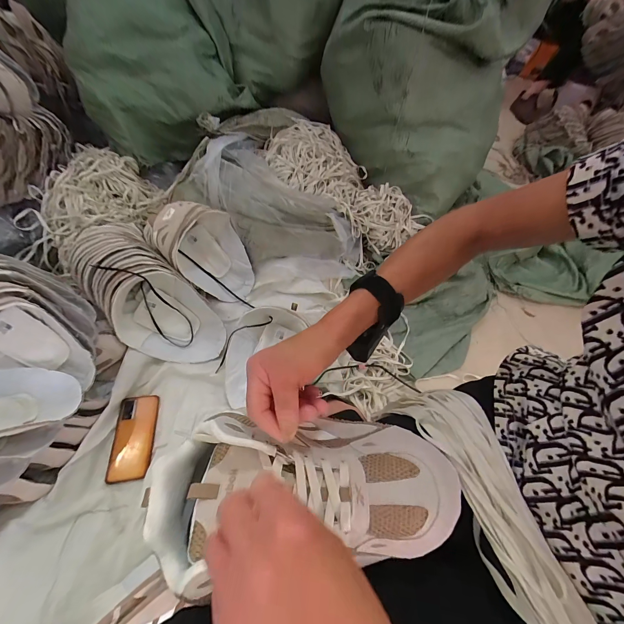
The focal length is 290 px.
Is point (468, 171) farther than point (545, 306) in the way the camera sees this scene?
Yes

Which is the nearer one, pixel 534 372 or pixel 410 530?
pixel 410 530

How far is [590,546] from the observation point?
0.715 ft

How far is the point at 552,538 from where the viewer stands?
0.793 feet

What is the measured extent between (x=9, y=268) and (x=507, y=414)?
0.836 metres

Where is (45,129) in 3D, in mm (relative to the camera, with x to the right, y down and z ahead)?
(-728, -496, 788)

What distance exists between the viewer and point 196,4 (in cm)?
84.6

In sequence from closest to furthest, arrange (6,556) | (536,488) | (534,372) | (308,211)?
1. (536,488)
2. (534,372)
3. (6,556)
4. (308,211)

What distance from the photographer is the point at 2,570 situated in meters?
0.460

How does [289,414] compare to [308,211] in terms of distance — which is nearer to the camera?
[289,414]

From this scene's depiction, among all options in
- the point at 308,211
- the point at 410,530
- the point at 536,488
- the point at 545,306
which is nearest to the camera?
the point at 410,530

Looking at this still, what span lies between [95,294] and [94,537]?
0.468 metres

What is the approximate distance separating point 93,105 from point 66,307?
2.261ft

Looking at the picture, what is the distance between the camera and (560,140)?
1270 mm

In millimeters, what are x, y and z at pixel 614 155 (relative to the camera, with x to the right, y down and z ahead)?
(215, -111, 205)

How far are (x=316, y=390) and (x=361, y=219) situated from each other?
27.22 inches

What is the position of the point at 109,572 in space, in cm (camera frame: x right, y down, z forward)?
(-33.8, 43.5, 48.4)

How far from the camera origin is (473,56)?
781mm

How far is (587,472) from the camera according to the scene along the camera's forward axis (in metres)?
0.222

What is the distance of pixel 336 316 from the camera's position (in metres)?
0.266

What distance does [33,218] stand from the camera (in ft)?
2.569

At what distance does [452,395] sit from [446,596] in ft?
0.577

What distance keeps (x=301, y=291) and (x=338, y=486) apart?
24.55 inches
